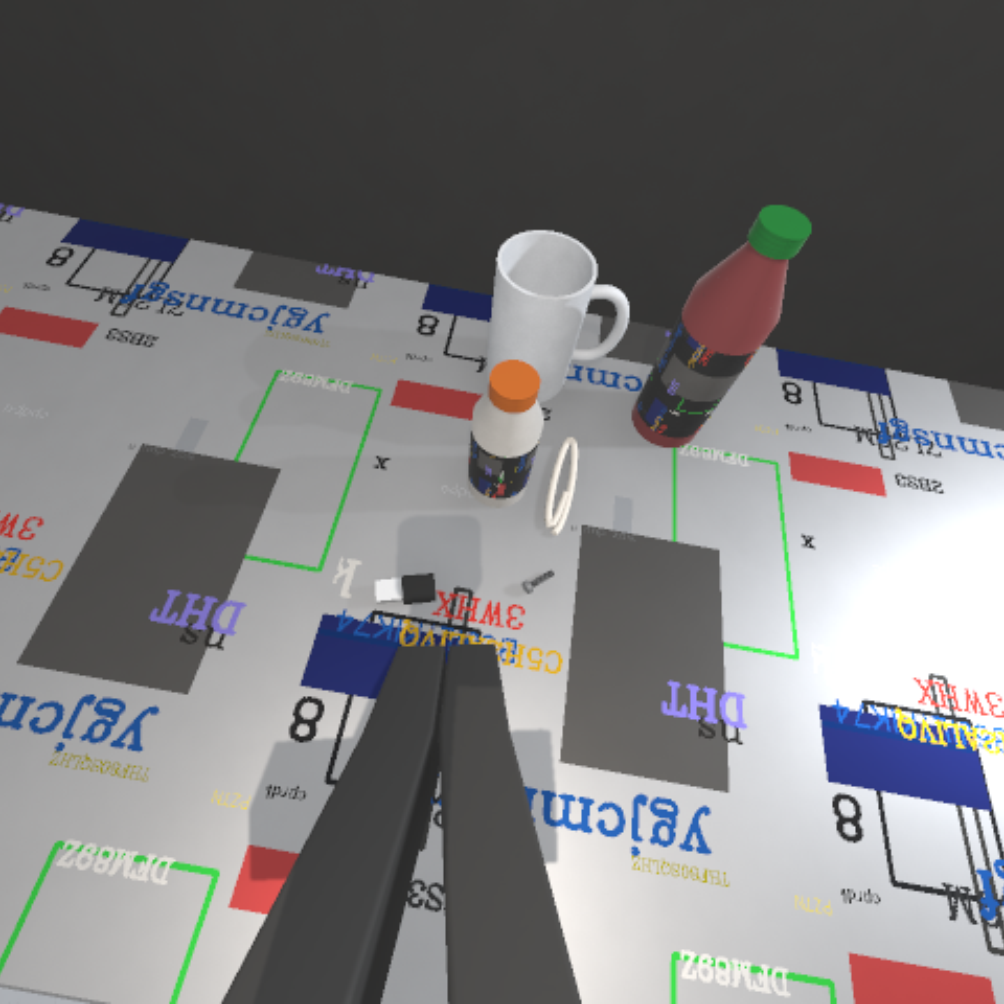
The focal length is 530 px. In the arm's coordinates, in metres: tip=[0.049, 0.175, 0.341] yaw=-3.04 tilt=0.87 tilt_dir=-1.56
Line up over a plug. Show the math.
Plug: pixel (406, 588)
Spot straight below the gripper: (445, 746)
Offset right in the picture ≈ -0.027 m
Offset up in the picture ≈ 0.096 m
Picture right, in the arm's axes = (cos(yaw), sin(yaw)) = (cos(-3.04), sin(-3.04)) = (-0.995, -0.101)
Picture up, in the arm's axes = (-sin(yaw), cos(yaw)) = (0.101, -0.995)
Move = offset right × picture right + offset up × picture up = -0.027 × (-0.995, -0.101) + 0.096 × (0.101, -0.995) = (0.037, -0.093) m
Target = tip + move = (0.049, 0.175) + (0.037, -0.093) = (0.086, 0.082) m
Length of the move = √(0.037² + (-0.093)²) = 0.100 m
Lined up before the move (within 0.02 m)? 0.100 ≥ 0.02, so no
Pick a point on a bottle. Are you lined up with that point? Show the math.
Bottle: pixel (505, 434)
Spot straight below the gripper: (445, 746)
Offset right in the picture ≈ 0.033 m
Offset up in the picture ≈ 0.169 m
Picture right, in the arm's axes = (cos(yaw), sin(yaw)) = (cos(-3.04), sin(-3.04)) = (-0.995, -0.101)
Picture up, in the arm's axes = (-sin(yaw), cos(yaw)) = (0.101, -0.995)
Move = offset right × picture right + offset up × picture up = 0.033 × (-0.995, -0.101) + 0.169 × (0.101, -0.995) = (-0.016, -0.171) m
Target = tip + move = (0.049, 0.175) + (-0.016, -0.171) = (0.033, 0.004) m
Length of the move = √((-0.016)² + (-0.171)²) = 0.172 m
Lined up (within 0.02 m)? 0.172 ≥ 0.02, so no
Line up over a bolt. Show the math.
Bolt: pixel (536, 582)
Spot straight below the gripper: (445, 746)
Offset right in the picture ≈ 0.063 m
Offset up in the picture ≈ 0.104 m
Picture right, in the arm's axes = (cos(yaw), sin(yaw)) = (cos(-3.04), sin(-3.04)) = (-0.995, -0.101)
Picture up, in the arm's axes = (-sin(yaw), cos(yaw)) = (0.101, -0.995)
Move = offset right × picture right + offset up × picture up = 0.063 × (-0.995, -0.101) + 0.104 × (0.101, -0.995) = (-0.052, -0.110) m
Target = tip + move = (0.049, 0.175) + (-0.052, -0.110) = (-0.003, 0.065) m
Length of the move = √((-0.052)² + (-0.110)²) = 0.122 m
Lined up before the move (within 0.02 m)? 0.122 ≥ 0.02, so no
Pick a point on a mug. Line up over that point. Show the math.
Mug: pixel (546, 318)
Spot straight below the gripper: (445, 746)
Offset right in the picture ≈ 0.065 m
Offset up in the picture ≈ 0.267 m
Picture right, in the arm's axes = (cos(yaw), sin(yaw)) = (cos(-3.04), sin(-3.04)) = (-0.995, -0.101)
Picture up, in the arm's axes = (-sin(yaw), cos(yaw)) = (0.101, -0.995)
Move = offset right × picture right + offset up × picture up = 0.065 × (-0.995, -0.101) + 0.267 × (0.101, -0.995) = (-0.038, -0.272) m
Target = tip + move = (0.049, 0.175) + (-0.038, -0.272) = (0.011, -0.097) m
Length of the move = √((-0.038)² + (-0.272)²) = 0.275 m
Lined up before the move (within 0.02 m)? 0.275 ≥ 0.02, so no
